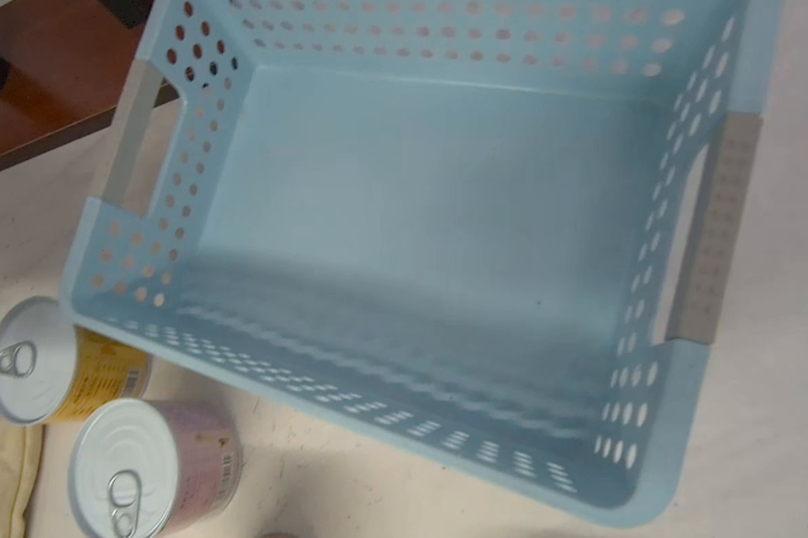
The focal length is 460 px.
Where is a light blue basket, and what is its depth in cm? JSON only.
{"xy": [401, 249], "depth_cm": 28.6}
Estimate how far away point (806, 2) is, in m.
0.241
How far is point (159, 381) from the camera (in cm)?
33.0
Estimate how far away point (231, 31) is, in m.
0.313
